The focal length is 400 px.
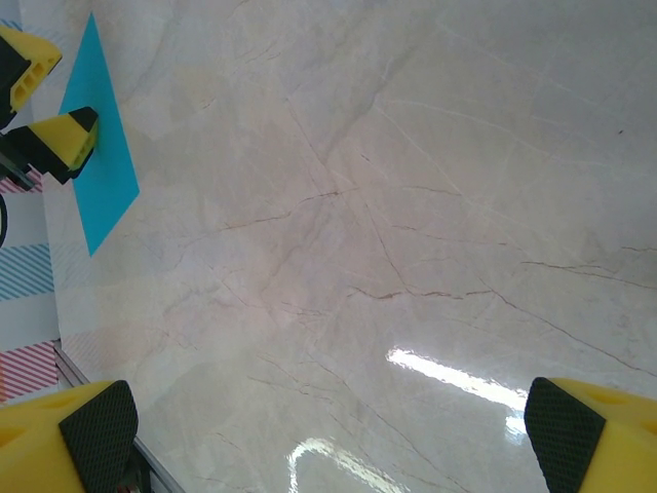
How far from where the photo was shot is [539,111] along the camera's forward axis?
0.125 metres

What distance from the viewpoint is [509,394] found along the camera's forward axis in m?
0.144

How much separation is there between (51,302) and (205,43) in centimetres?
65.2

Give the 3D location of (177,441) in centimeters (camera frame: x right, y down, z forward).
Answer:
(-13.6, 17.9, 37.1)

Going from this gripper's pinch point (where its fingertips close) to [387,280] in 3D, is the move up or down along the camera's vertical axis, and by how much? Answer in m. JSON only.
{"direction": "up", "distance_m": 0.021}

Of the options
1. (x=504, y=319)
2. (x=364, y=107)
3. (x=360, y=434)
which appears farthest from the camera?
(x=360, y=434)

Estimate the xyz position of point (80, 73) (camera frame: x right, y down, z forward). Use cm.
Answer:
(-26.3, -18.9, 43.1)

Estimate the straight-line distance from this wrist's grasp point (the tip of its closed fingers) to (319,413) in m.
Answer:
0.139

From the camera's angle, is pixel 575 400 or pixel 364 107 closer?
pixel 575 400

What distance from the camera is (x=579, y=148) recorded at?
119 millimetres

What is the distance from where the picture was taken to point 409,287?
16.8 centimetres

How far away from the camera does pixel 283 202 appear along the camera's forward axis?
21.9 cm

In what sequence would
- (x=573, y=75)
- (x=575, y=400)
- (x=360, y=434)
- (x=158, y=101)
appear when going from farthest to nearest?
(x=158, y=101) → (x=360, y=434) → (x=573, y=75) → (x=575, y=400)

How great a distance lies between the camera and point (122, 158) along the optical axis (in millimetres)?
375

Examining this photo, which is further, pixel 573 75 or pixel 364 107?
pixel 364 107

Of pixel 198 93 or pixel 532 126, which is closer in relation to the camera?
pixel 532 126

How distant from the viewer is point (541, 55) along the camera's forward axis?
123 mm

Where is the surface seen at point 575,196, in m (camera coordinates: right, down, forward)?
(0.077, -0.016, 0.122)

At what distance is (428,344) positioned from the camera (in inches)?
6.51

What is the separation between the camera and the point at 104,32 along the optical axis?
369 mm

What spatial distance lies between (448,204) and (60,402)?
13.1 centimetres

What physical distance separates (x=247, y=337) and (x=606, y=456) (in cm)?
21.8

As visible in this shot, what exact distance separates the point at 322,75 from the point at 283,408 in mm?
187

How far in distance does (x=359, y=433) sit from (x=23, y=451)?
6.47 inches

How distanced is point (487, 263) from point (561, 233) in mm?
26

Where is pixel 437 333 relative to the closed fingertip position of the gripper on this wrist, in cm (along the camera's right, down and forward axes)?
(4.4, -0.1, 6.9)

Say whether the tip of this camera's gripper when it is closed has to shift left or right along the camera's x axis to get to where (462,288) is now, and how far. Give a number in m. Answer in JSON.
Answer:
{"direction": "right", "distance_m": 0.051}
